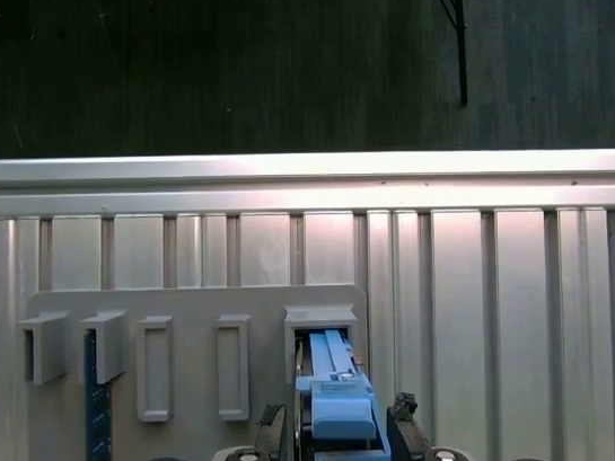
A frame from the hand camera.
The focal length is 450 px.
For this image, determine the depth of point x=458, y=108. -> 112 centimeters
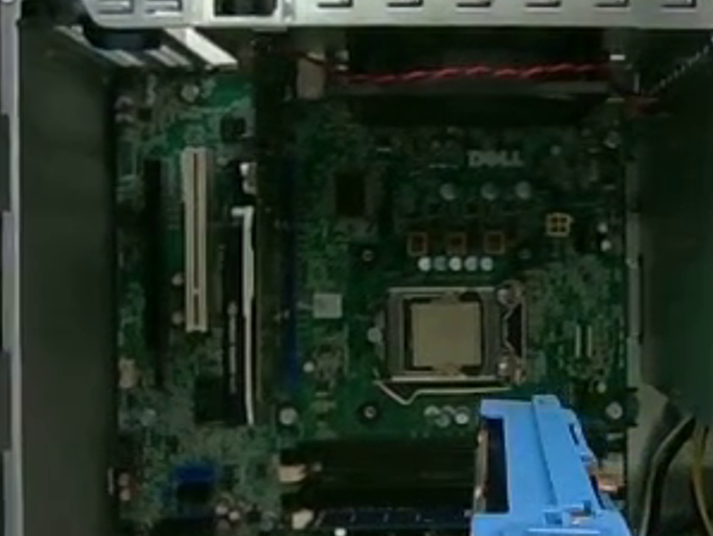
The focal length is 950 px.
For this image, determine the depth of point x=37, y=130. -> 36 centimeters
